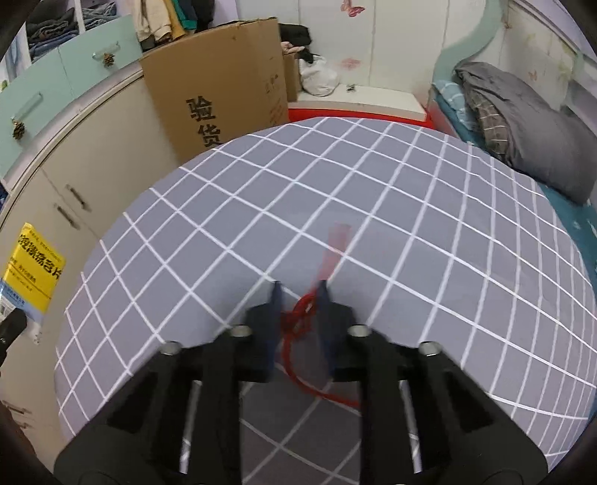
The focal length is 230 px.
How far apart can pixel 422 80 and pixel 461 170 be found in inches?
48.93

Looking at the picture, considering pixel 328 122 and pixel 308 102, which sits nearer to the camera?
pixel 328 122

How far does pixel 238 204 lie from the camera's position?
0.561 feet

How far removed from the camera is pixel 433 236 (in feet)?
0.469

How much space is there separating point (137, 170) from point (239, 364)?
902 millimetres

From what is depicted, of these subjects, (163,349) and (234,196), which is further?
(234,196)

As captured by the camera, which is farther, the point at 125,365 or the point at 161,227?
the point at 161,227

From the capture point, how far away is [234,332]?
0.074 m

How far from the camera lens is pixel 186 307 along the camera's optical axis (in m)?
0.125

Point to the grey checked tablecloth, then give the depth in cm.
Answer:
(336, 187), 17.5 cm

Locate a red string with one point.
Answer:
(299, 317)

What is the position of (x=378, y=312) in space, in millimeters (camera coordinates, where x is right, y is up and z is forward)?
(44, -45, 117)

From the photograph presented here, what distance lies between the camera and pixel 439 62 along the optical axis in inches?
32.65

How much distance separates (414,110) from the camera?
35.73 inches

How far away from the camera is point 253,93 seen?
2.022 ft

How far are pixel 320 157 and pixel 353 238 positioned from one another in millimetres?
88

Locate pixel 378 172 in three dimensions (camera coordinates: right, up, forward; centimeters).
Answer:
(6.6, 4.9, 18.3)

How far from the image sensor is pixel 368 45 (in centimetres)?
89.7

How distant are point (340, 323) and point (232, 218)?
0.112m
